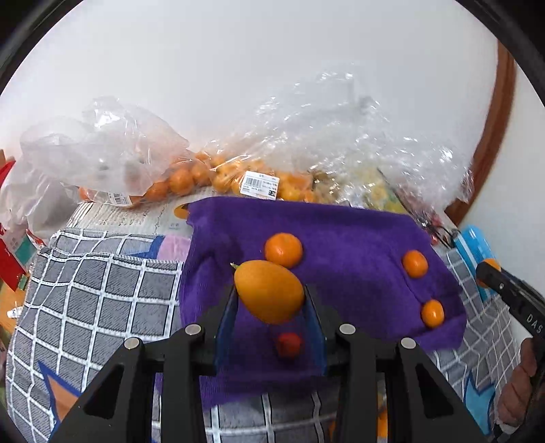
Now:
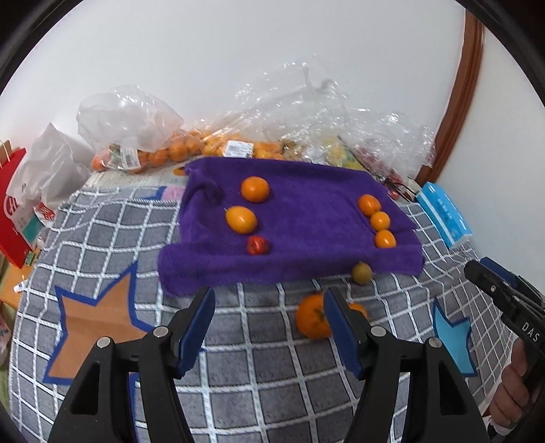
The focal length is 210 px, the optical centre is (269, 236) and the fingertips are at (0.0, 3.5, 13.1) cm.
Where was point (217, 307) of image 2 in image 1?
[238, 427]
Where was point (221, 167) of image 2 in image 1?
[237, 211]
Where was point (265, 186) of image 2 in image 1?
[296, 247]
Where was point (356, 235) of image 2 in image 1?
[401, 307]
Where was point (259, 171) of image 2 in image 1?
[286, 216]
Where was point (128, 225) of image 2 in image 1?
[115, 293]
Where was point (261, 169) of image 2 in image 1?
[288, 214]
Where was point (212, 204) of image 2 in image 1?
[224, 274]
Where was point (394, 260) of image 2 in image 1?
[440, 339]
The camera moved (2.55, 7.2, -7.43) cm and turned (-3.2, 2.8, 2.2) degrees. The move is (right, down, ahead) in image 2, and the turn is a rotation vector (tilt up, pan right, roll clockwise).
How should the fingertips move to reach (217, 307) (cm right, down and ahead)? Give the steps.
In image 1: (238, 427)
Lens distortion: too large to triangulate
Depth by eye ~ 19.2 cm
Right of the camera ~ -5.0 cm
Down from the camera ~ 6.9 cm
From the fingertips = (right, down, depth) - fingertips = (-5.0, 6.9, 19.2) - (0.0, 3.5, 13.1) = (-5.0, 3.4, 6.1) cm
Would closing now pinch that exact spot? no
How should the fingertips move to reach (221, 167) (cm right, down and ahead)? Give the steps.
In image 1: (237, 211)
Lens distortion: too large to triangulate
Depth by eye ~ 32.1 cm
Right of the camera ~ -7.8 cm
Down from the camera ~ -11.3 cm
From the fingertips = (right, down, depth) - fingertips = (-7.8, -11.3, 32.1) - (0.0, 3.5, 13.1) = (-7.8, -14.8, 19.0) cm
Would closing now pinch that exact spot? no
